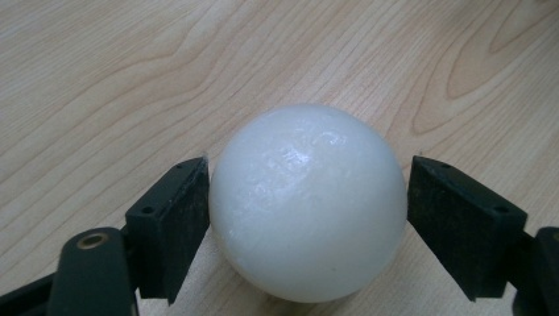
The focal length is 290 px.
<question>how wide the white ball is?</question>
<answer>About 0.054 metres, judging by the image.</answer>
